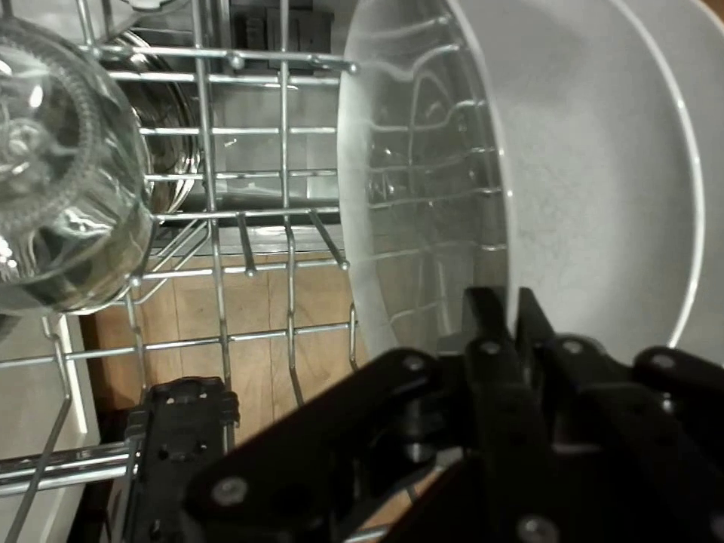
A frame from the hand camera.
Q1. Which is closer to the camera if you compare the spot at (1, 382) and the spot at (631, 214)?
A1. spot at (631, 214)

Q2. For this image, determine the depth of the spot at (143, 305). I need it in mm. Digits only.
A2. 949

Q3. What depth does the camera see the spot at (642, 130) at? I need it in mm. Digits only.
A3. 186

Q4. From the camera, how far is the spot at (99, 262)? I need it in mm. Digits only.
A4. 183

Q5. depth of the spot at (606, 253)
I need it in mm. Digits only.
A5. 210

